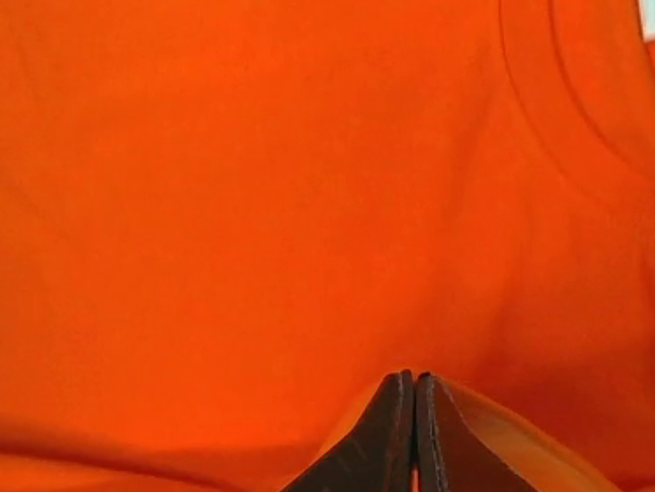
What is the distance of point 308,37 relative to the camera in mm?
325

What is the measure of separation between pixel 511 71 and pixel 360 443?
224mm

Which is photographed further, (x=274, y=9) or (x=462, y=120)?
(x=274, y=9)

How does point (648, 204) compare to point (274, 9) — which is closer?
point (648, 204)

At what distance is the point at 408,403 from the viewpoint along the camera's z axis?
124 millimetres

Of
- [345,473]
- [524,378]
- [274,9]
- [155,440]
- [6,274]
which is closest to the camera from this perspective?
[345,473]

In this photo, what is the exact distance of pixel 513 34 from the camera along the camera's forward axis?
0.287 meters

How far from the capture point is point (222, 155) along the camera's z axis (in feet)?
1.124

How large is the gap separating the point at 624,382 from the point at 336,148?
0.162 m

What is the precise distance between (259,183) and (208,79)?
0.056m

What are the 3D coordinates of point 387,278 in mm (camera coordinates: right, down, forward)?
(27, 15, 310)

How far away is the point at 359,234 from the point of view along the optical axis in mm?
315

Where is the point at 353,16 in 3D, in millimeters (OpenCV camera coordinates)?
(13, -101, 317)

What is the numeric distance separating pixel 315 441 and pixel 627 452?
0.144 metres

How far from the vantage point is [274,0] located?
1.088ft

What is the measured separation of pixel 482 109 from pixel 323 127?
73 millimetres

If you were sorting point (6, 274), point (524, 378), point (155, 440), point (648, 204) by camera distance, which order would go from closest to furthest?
point (648, 204) < point (524, 378) < point (155, 440) < point (6, 274)

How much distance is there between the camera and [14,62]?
38.7 cm

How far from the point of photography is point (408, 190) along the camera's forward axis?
1.004ft

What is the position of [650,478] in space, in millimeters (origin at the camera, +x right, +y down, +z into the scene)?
(133, 96, 263)

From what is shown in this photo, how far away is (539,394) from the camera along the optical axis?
0.284 metres

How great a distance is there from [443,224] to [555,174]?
52 millimetres

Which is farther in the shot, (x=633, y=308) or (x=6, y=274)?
(x=6, y=274)
